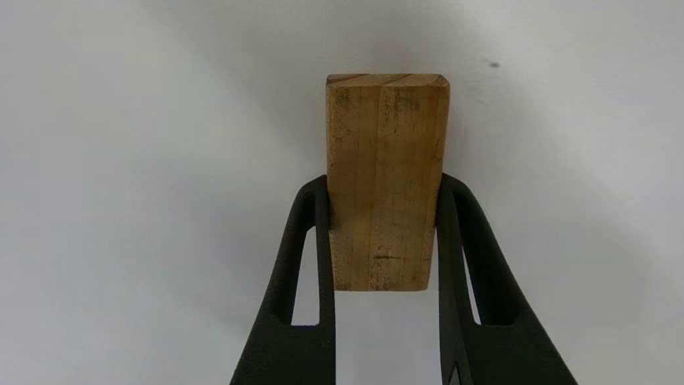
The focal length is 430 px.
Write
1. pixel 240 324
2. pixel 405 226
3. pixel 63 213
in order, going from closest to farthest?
pixel 405 226, pixel 63 213, pixel 240 324

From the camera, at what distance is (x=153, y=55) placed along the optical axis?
0.137 metres

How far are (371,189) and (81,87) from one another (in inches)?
3.96

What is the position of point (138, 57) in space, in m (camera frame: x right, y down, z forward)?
(-0.065, -0.043, 0.137)

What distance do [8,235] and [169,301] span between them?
0.207ft

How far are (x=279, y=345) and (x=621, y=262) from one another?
0.159 metres

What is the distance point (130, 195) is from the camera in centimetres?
15.4

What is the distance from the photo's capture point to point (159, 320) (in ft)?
0.571

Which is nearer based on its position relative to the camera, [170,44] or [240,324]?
[170,44]

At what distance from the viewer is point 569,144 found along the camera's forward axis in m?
0.156

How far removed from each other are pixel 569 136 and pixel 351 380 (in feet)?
0.444

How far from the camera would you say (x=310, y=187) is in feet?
0.429

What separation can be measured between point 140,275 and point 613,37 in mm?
190

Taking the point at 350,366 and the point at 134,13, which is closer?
the point at 134,13

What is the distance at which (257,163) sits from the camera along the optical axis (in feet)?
0.500

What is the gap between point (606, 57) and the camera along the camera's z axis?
0.476ft

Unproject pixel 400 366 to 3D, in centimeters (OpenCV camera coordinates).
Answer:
(2.6, 7.9, 19.0)

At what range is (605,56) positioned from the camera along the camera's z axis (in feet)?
0.476

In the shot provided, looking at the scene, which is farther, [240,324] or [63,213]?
[240,324]

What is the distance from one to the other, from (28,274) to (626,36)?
0.233 metres

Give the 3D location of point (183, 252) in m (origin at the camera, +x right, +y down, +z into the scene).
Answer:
(-0.061, 0.023, 0.164)

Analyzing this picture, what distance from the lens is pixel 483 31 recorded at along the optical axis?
0.460 feet

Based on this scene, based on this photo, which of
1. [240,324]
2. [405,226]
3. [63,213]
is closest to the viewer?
[405,226]
